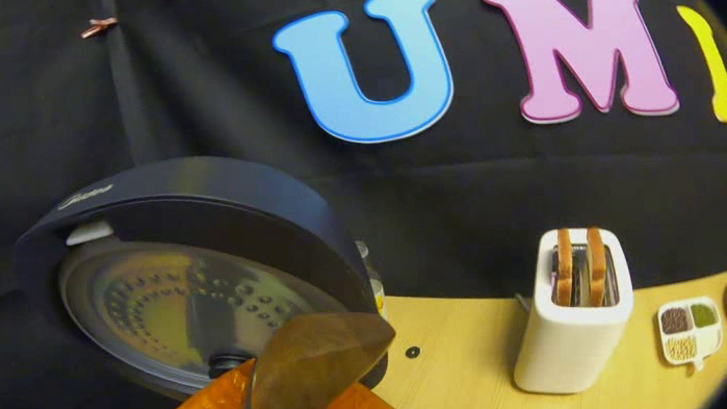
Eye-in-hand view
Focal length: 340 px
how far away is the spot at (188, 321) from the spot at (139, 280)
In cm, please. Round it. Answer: 4 centimetres
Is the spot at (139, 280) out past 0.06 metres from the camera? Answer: yep
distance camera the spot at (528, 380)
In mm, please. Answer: 345 millimetres
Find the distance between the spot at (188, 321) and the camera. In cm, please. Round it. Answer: 17 centimetres
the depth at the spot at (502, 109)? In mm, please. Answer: 560 millimetres
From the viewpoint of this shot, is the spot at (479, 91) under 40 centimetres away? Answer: nope
